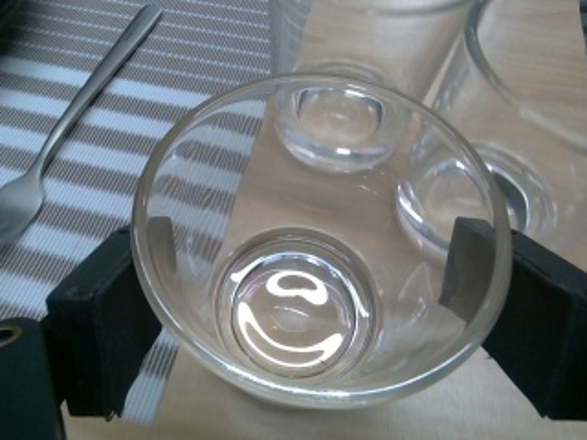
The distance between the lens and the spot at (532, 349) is 7.6cm.
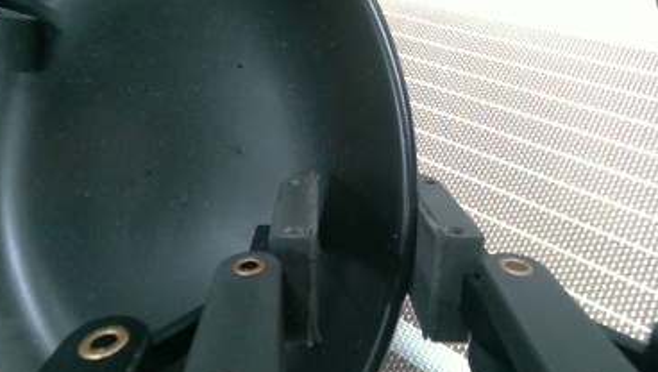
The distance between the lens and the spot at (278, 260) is 7.3cm.
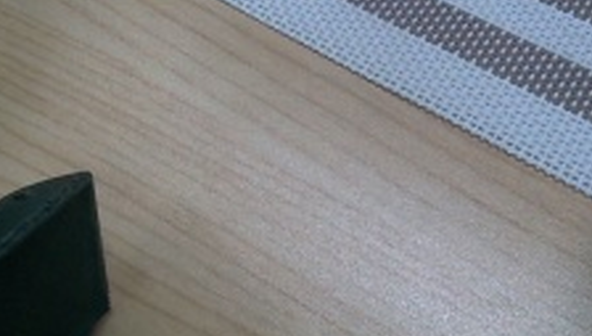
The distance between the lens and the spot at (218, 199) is 10.5cm.
